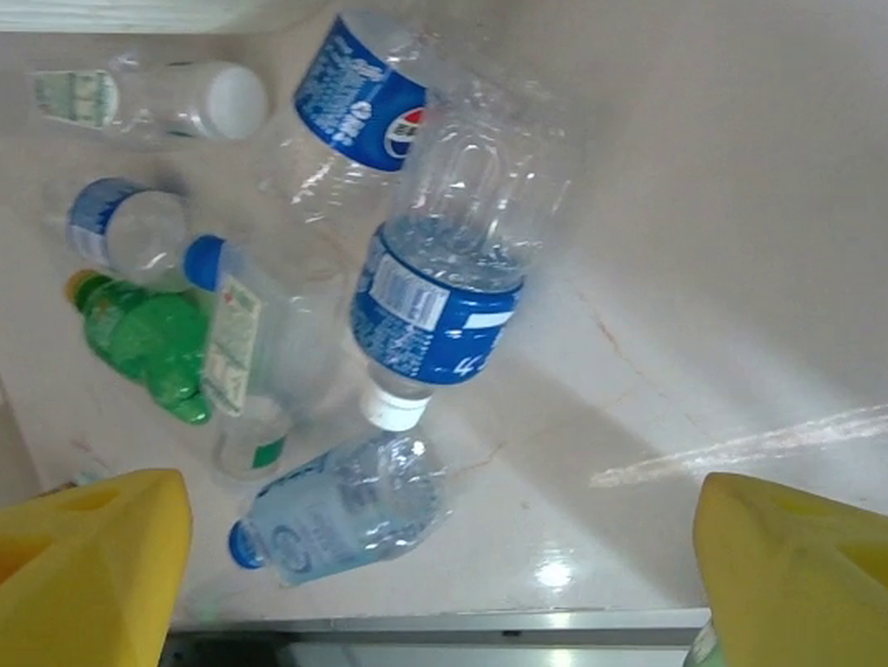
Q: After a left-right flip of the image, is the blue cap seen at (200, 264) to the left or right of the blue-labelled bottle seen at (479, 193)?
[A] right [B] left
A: A
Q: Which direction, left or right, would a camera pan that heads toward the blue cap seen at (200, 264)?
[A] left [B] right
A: A
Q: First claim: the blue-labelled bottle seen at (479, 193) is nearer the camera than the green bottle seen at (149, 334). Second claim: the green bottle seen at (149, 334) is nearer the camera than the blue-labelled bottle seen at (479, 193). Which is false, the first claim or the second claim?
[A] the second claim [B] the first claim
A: A
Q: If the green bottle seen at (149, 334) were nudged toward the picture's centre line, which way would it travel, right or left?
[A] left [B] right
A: B
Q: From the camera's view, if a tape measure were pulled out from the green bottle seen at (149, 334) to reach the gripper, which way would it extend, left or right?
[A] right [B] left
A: A
